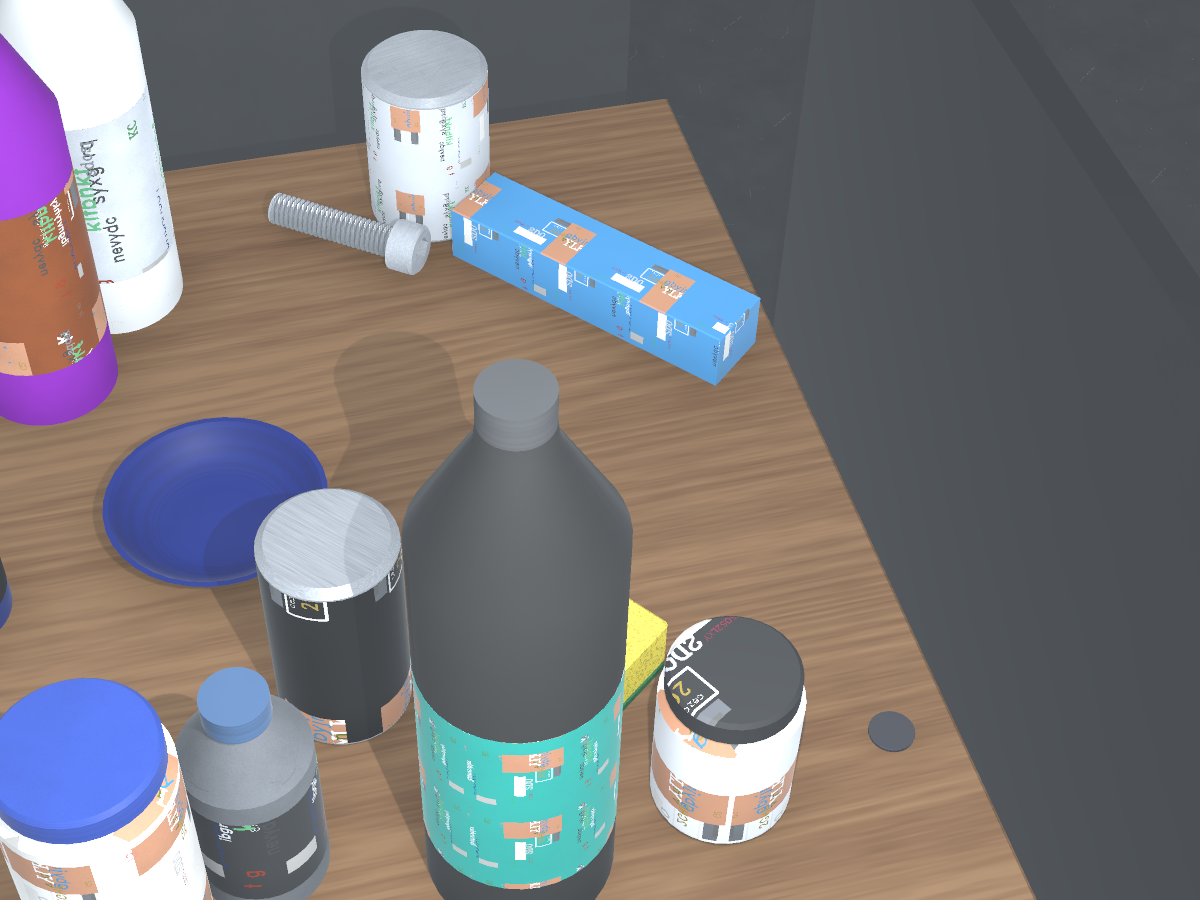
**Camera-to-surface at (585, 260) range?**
1.125 metres

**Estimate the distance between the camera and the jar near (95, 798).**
0.744 metres

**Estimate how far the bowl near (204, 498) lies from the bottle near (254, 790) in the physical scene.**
0.265 metres

